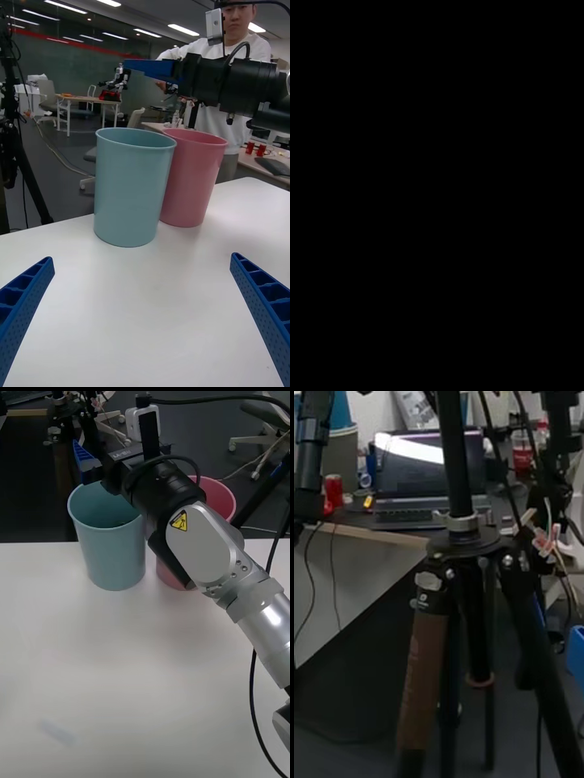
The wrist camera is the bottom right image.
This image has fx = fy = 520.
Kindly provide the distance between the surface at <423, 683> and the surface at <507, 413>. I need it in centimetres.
approximately 191 centimetres
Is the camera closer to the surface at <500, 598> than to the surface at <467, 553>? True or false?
false
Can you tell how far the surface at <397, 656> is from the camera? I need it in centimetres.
approximately 210 centimetres
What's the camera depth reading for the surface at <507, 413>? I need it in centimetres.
approximately 234 centimetres
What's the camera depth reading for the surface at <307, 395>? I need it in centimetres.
approximately 57 centimetres
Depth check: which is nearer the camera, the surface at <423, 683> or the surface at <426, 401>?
the surface at <423, 683>
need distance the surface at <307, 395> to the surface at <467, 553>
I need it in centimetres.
approximately 28 centimetres
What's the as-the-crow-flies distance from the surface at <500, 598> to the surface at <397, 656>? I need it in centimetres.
approximately 70 centimetres
